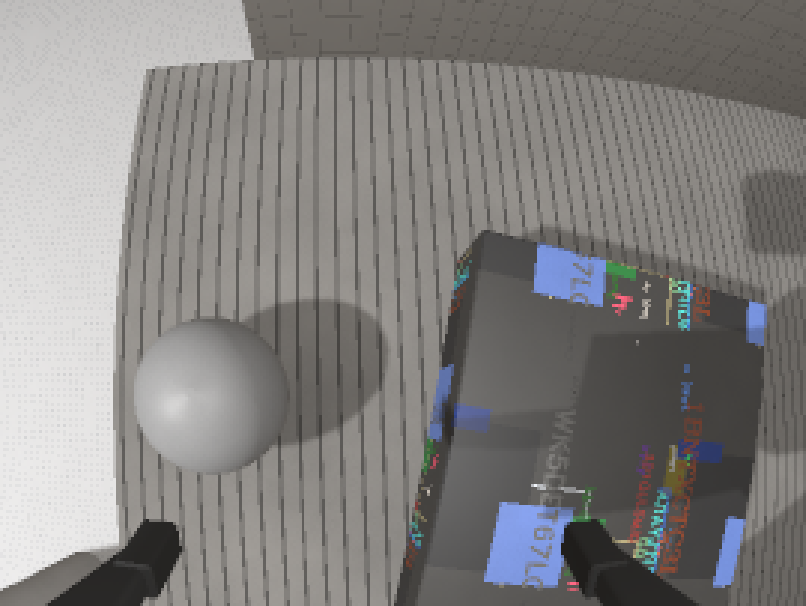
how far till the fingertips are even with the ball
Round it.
2 inches forward.
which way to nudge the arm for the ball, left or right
Hmm, left.
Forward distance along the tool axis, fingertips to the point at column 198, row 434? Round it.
Roughly 2 inches ahead of the tips.
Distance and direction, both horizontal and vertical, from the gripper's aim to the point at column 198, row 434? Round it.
That's 2 inches left and 0 inches up.
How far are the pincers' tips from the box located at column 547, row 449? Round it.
The fingertips are 4 inches from the box located at column 547, row 449.
